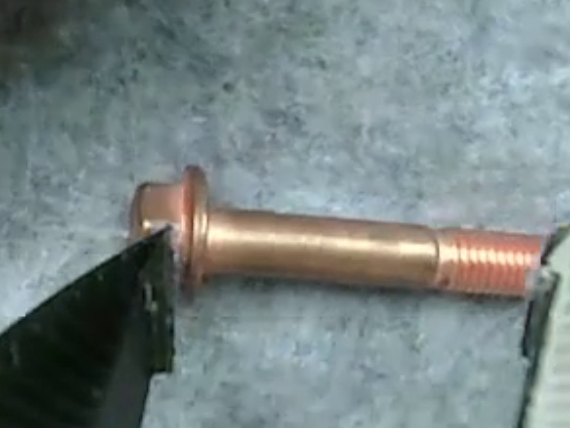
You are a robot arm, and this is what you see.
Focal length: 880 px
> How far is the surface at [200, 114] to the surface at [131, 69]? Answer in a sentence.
That's roughly 1.2 centimetres.
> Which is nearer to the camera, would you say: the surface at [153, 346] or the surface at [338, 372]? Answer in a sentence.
The surface at [153, 346] is nearer the lens.
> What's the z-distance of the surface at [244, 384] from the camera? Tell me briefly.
About 14.7 centimetres.
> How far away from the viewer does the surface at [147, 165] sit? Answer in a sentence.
The depth is 13.3 centimetres.
